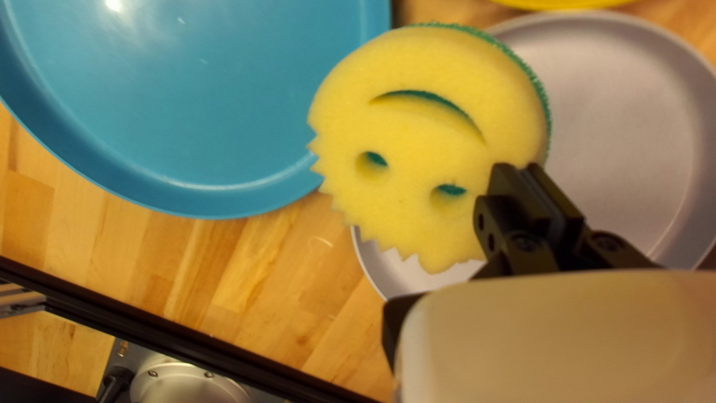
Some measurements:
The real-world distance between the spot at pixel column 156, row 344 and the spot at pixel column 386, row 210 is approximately 11.7in.
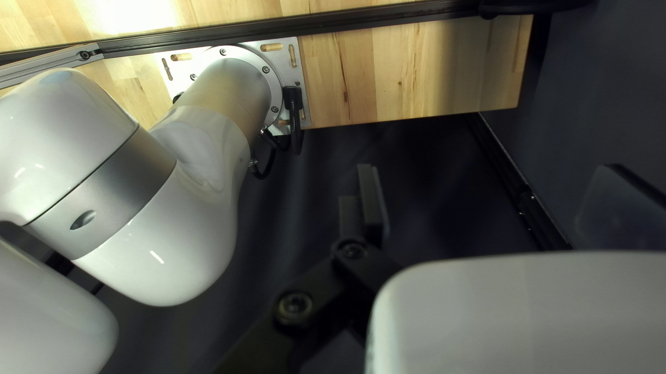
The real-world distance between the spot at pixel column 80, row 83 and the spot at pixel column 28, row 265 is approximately 4.6in.
